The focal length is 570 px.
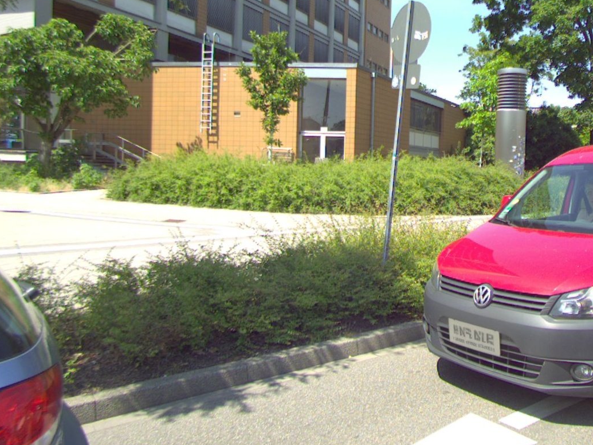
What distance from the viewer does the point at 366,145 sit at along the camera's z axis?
77.1 ft

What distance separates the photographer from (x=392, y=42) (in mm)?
5692

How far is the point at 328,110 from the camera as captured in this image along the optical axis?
26270mm

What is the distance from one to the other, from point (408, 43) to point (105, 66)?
59.9ft

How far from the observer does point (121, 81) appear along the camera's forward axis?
71.7 ft

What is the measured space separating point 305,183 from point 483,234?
1101cm

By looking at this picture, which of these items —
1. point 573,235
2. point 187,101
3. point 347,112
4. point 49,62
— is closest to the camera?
point 573,235

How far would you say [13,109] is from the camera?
70.2 feet

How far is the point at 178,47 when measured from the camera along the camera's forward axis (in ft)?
108

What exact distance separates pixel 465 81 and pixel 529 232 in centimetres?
1872

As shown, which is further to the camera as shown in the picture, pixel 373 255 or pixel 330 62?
pixel 330 62

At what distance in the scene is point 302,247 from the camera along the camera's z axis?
236 inches

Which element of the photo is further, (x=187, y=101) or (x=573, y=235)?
(x=187, y=101)

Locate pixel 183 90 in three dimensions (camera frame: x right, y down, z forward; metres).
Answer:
(-4.82, -5.52, 25.13)

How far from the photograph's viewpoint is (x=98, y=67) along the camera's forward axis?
20898 mm

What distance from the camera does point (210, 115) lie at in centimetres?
2445

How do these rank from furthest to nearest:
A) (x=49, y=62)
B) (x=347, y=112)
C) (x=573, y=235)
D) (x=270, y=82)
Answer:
(x=347, y=112) > (x=49, y=62) > (x=270, y=82) > (x=573, y=235)

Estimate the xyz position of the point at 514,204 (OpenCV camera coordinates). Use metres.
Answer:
(1.90, -0.15, 4.79)

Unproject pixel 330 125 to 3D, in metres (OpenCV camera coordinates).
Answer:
(1.65, -4.40, 26.71)

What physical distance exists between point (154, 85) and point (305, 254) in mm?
21689

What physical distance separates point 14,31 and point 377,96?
13.8 m

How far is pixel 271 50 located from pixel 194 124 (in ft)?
28.9

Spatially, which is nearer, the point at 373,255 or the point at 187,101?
the point at 373,255
